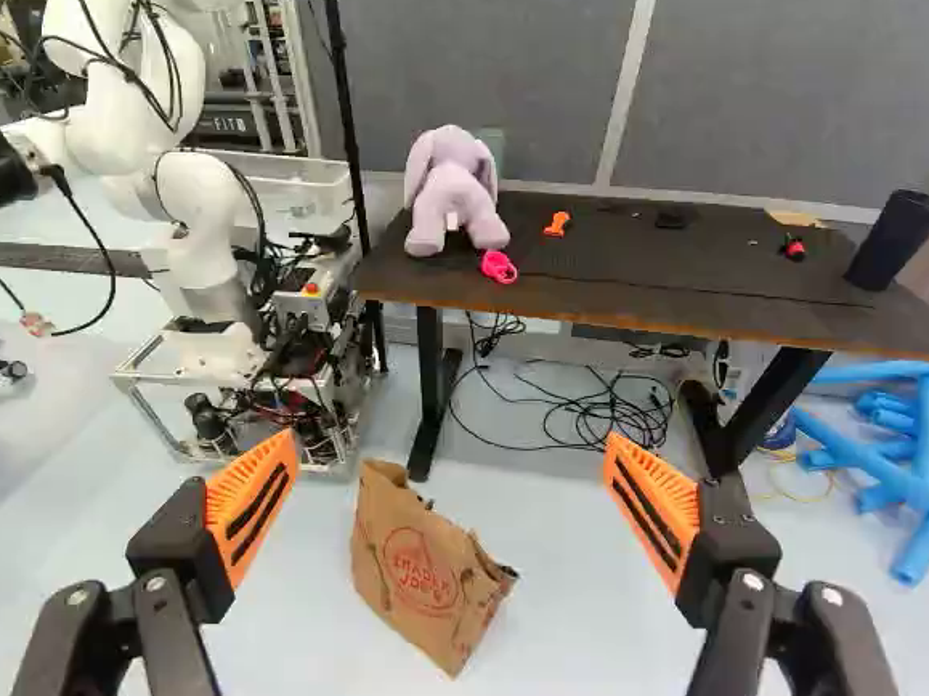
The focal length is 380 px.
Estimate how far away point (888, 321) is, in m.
0.62
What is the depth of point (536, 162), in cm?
113.0
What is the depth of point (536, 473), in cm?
114.5
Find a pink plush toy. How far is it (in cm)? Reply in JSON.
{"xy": [451, 191], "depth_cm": 72.8}
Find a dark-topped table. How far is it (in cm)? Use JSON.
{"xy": [645, 294], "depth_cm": 68.1}
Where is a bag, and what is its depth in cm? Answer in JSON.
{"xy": [424, 573], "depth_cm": 76.4}
